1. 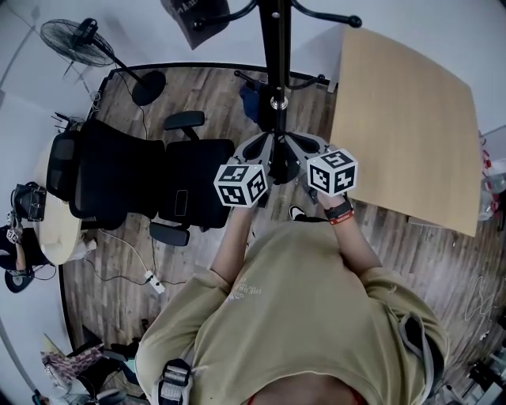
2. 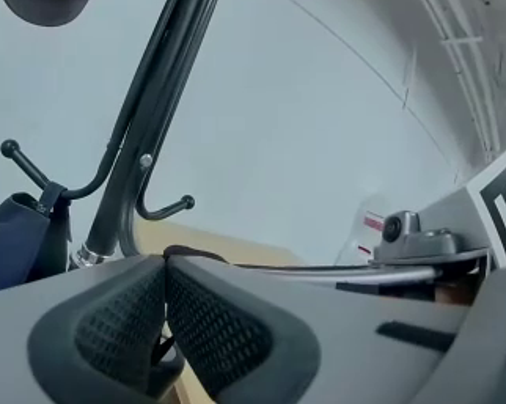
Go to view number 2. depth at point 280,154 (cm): 151
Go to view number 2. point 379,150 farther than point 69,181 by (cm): 114
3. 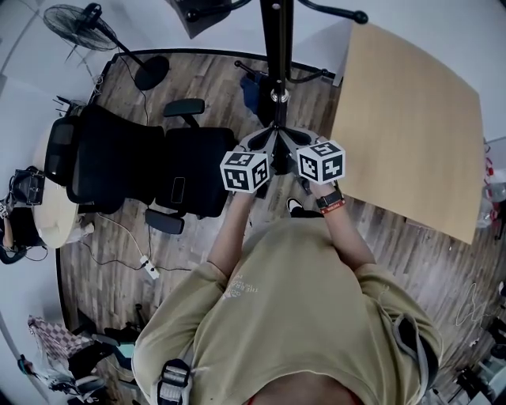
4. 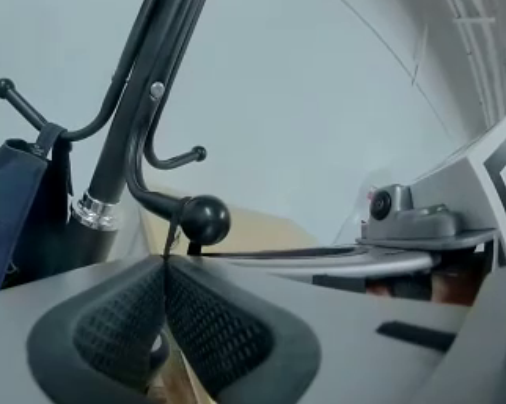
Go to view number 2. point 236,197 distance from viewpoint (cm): 145
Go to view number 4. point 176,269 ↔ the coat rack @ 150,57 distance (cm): 16
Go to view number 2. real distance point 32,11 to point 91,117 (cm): 89
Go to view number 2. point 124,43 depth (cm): 83
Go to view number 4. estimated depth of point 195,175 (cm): 129
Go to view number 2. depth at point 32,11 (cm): 13
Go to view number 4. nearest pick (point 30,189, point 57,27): point 30,189
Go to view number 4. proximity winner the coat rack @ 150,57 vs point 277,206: coat rack @ 150,57
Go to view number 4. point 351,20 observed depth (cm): 140
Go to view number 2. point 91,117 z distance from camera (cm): 86
